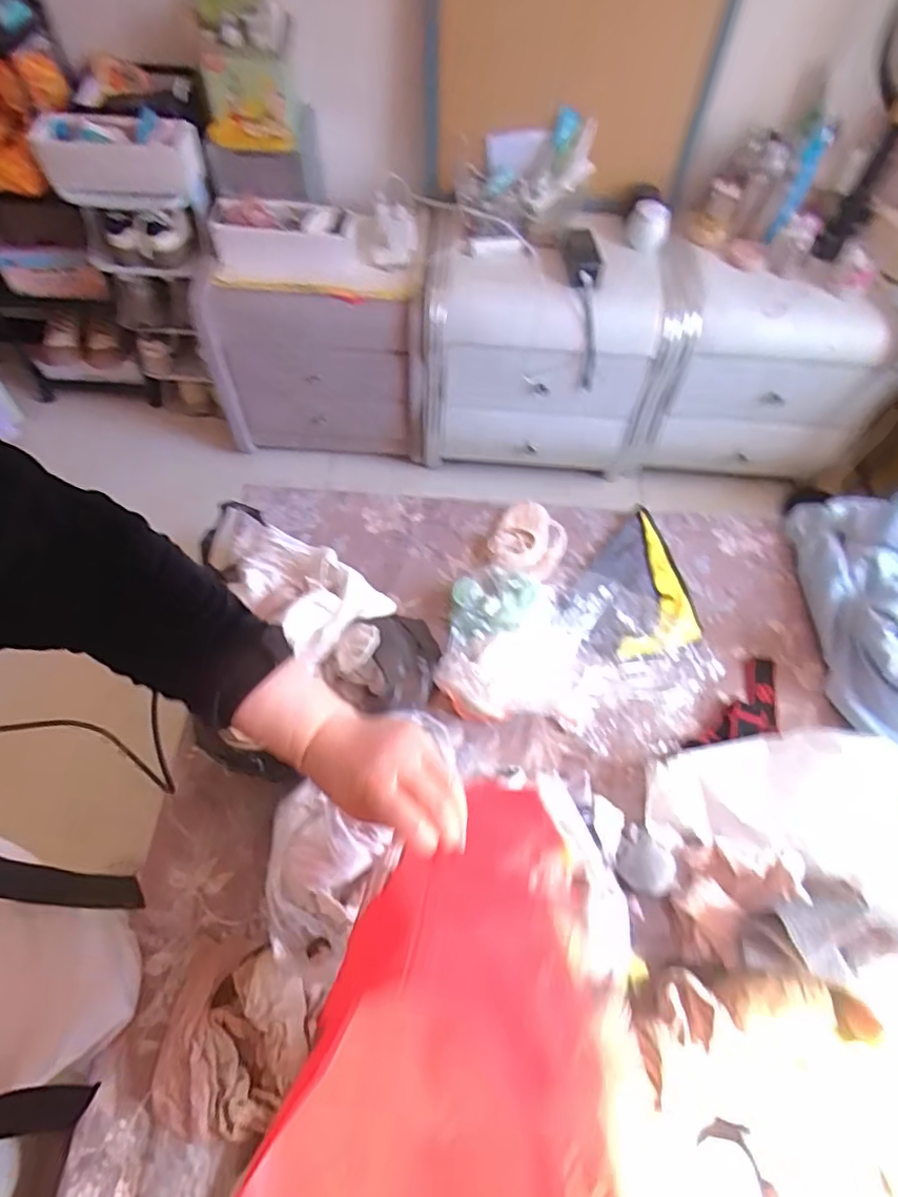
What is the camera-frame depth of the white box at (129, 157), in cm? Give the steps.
Edges: (35, 158), (205, 166)
True size parallel to the image plane ≈ 31.5 cm
Size in pixels = √((205 − 35)² + (166 − 158)²) = 170 px
Focal length ≈ 610 px
Depth = focal length × true size / size in pixels = 610 × 31.5 / 170 = 113.0 cm
